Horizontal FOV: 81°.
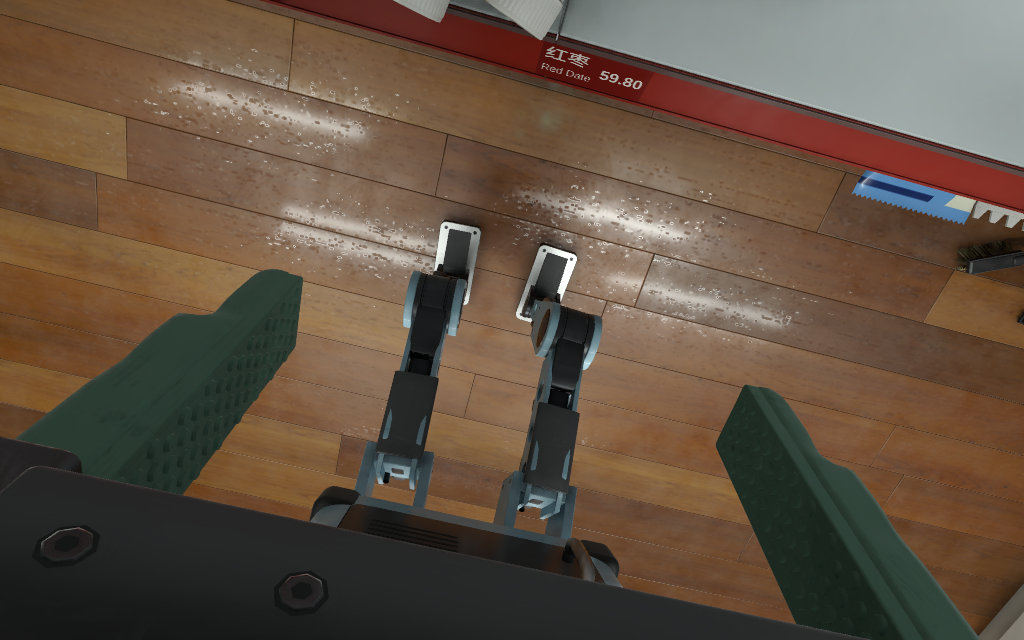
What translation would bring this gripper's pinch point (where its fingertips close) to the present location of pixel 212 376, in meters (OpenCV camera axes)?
(-0.053, -0.002, -0.050)

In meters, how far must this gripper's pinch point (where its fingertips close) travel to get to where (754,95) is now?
0.30

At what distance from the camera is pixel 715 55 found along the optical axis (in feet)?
1.18

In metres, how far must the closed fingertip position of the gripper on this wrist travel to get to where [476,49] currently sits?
0.29

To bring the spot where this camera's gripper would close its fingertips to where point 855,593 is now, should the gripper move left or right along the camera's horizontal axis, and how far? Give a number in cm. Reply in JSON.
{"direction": "right", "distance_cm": 5.4}

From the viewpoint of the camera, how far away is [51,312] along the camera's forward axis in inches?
59.39

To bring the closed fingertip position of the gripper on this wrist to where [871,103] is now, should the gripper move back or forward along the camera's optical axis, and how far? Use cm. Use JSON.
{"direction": "forward", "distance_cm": 21.6}

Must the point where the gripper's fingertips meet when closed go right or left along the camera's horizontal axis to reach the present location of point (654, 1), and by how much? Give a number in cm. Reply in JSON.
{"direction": "right", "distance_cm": 8.0}

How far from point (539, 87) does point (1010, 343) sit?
1296 millimetres

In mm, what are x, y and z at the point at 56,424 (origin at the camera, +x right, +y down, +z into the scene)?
(-62, 14, 82)

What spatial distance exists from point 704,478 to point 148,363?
68.29 inches

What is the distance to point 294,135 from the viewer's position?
1313mm

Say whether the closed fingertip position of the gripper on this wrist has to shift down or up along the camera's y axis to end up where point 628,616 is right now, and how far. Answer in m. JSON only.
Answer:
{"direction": "down", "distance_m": 0.019}

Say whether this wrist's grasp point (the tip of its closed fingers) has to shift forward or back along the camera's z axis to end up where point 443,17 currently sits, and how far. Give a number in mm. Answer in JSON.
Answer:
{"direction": "forward", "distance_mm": 211}

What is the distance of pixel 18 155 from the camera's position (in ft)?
4.42

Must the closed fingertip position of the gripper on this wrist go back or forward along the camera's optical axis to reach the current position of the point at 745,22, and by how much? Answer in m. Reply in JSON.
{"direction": "forward", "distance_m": 0.200}

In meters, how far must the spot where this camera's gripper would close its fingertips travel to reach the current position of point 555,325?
0.81

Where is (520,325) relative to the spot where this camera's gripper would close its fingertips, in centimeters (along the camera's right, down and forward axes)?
(1.9, 0.2, 133.8)

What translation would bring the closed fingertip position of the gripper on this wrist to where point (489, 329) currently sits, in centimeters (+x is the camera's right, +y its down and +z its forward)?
(-5.8, 1.2, 134.4)

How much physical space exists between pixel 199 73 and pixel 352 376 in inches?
30.09
